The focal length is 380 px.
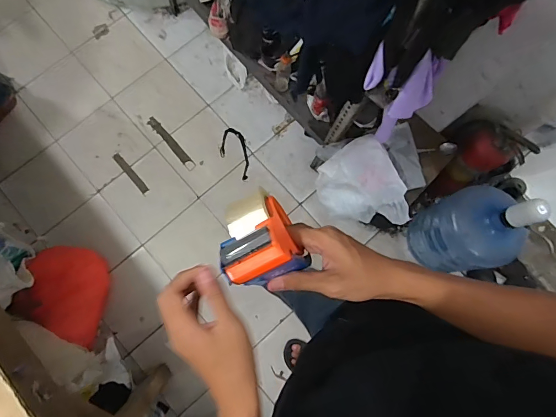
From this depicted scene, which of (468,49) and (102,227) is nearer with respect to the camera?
(468,49)

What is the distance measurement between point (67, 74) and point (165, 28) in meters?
0.47

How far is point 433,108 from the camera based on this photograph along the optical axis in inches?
50.30

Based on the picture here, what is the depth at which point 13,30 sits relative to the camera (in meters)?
1.64

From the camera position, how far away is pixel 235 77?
1.67 metres

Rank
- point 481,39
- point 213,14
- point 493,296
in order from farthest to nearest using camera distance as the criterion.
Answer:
point 213,14, point 481,39, point 493,296

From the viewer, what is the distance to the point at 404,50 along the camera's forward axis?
776 mm

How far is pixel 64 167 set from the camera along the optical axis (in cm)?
152.9

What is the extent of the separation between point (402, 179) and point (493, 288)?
0.90 meters

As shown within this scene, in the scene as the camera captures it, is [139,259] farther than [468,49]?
Yes

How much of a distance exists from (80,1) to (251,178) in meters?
1.09

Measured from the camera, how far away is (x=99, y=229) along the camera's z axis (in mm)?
1518

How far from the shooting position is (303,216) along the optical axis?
5.286ft

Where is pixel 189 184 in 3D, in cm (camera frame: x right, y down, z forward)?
(-37.7, -10.0, 160.2)

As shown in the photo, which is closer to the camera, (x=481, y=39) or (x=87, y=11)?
(x=481, y=39)

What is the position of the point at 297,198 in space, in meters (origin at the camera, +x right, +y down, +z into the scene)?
(0.081, -0.044, 1.625)

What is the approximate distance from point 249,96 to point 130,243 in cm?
80.8

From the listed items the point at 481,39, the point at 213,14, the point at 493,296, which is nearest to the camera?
the point at 493,296

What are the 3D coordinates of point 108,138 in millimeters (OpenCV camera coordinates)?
(-722, -297, 1598)

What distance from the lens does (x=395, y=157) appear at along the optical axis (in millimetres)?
1304

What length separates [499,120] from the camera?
49.73 inches

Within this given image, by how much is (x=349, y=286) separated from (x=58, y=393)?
69.9 centimetres

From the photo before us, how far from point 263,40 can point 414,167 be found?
0.67 meters
